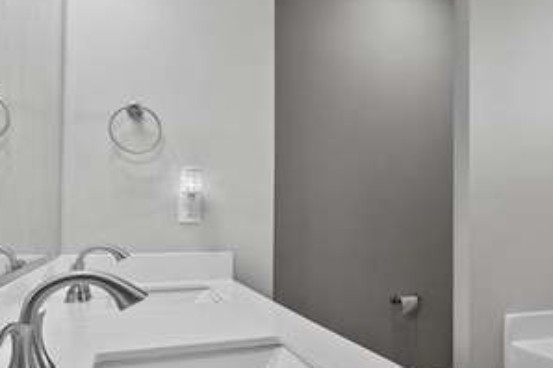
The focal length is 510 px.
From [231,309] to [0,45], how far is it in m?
0.72

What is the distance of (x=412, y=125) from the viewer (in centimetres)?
317

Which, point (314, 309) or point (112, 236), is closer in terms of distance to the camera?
point (112, 236)

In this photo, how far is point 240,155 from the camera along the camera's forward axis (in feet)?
6.62

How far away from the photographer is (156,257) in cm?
185

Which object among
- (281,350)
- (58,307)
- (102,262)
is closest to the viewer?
(281,350)

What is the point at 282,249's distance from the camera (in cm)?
286

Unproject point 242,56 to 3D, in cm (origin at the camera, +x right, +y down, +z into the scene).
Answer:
(-11, -48, 206)

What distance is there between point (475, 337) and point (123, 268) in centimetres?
159

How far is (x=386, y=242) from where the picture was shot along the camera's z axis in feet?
9.96

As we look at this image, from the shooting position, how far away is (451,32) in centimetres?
329

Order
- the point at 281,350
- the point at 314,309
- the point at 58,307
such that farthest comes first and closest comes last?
the point at 314,309, the point at 58,307, the point at 281,350

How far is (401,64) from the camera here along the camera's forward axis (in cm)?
316

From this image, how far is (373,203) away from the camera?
119 inches

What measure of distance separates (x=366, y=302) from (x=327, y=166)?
0.83 metres

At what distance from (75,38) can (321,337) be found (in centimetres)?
143

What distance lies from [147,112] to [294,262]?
129 cm

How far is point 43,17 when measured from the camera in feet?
4.95

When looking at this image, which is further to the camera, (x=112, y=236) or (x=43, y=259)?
(x=112, y=236)

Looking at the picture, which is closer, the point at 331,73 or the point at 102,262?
the point at 102,262

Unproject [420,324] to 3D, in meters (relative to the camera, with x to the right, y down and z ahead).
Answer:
(0.91, 0.88, 3.06)

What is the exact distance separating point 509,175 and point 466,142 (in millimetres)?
290

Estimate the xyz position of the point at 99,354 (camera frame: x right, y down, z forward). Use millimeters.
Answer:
(-292, 291, 910)
